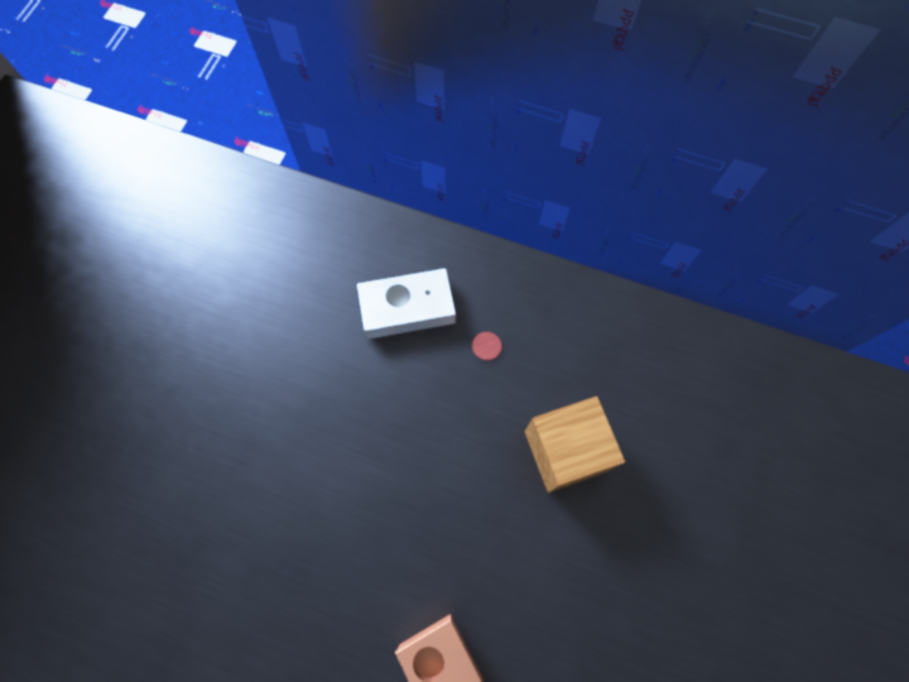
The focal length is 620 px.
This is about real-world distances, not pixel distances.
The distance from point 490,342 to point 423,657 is 23.0 cm.
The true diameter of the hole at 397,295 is 2.0 cm.
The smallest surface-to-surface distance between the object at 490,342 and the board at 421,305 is 2.1 cm.
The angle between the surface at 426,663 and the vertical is 90°.
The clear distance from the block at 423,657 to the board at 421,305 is 21.3 cm.
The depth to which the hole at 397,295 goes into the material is 1.0 cm.
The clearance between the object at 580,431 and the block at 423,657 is 11.0 cm.
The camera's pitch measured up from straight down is 19°.
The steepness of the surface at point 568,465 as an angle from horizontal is 0°.
